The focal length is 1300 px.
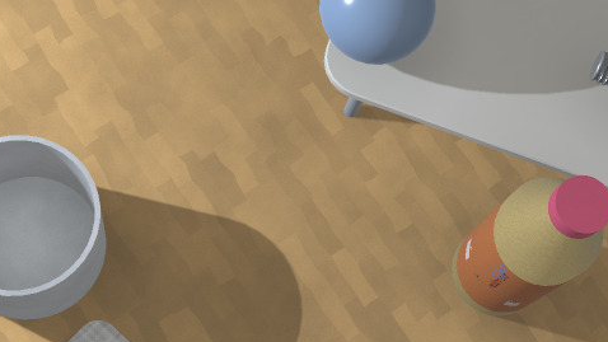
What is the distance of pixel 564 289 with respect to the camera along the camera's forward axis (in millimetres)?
819

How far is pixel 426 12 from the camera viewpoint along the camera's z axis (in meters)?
0.72

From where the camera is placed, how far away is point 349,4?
2.335ft

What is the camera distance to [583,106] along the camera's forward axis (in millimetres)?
774

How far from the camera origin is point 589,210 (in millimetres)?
645

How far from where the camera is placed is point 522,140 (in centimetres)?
76.4

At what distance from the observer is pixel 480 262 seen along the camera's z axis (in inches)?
29.37
